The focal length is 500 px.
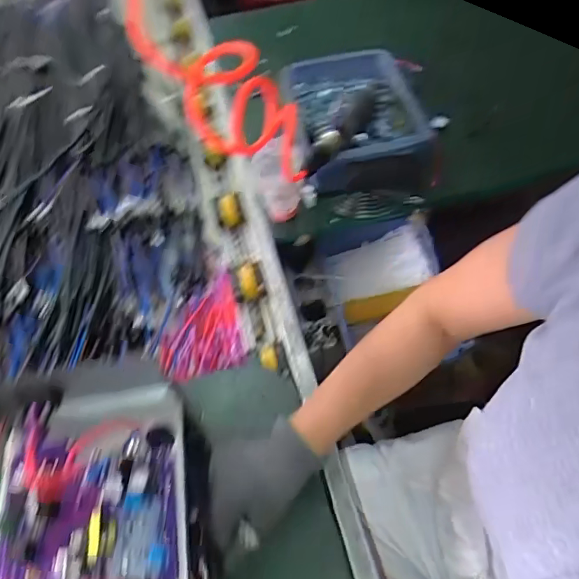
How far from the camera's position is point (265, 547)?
45.6cm

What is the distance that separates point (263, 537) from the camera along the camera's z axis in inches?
18.11

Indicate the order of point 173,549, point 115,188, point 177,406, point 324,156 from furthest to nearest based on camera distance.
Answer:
point 115,188 > point 324,156 > point 177,406 > point 173,549

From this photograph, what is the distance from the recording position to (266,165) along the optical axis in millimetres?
692

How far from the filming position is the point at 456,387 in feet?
2.26

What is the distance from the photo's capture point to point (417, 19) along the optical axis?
0.83 metres

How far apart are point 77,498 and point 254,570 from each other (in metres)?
0.17

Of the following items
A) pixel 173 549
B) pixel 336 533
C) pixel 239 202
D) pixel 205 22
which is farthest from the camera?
pixel 205 22

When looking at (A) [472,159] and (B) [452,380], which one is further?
(A) [472,159]

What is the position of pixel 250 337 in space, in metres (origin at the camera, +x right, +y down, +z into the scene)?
(-0.053, 0.066, 0.683)

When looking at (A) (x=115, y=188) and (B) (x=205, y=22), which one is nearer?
(A) (x=115, y=188)

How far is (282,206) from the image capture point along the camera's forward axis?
2.273ft

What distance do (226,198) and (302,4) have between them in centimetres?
72.5

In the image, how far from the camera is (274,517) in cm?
46.9

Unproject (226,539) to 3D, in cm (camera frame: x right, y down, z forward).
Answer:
(-5.7, 22.8, 45.3)

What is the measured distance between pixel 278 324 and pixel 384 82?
17.07 inches

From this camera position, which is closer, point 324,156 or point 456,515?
point 456,515

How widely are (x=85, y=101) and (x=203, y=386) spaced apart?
0.70 meters

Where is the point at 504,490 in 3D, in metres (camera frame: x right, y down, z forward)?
(0.129, 0.121, 0.299)

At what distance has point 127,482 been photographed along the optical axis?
0.37 m

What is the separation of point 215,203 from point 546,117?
53.4 cm

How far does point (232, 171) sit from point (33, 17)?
43.71 inches

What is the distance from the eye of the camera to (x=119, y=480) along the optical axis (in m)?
0.37
